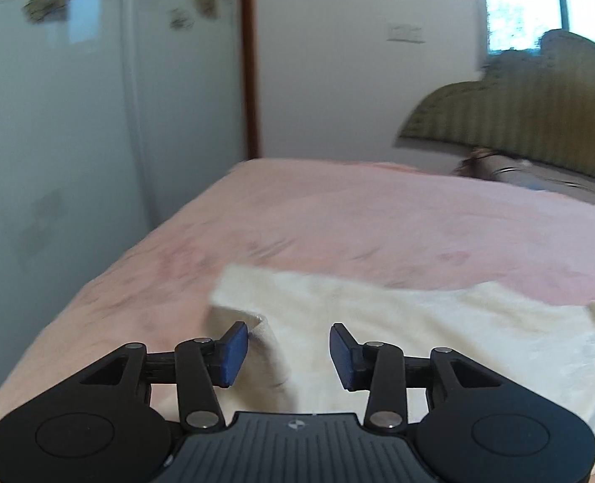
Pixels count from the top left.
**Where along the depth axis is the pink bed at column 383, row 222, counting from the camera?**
Around 18.5 inches

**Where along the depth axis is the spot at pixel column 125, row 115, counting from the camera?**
Around 27.3 inches

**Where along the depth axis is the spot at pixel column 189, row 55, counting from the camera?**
Around 37.0 inches

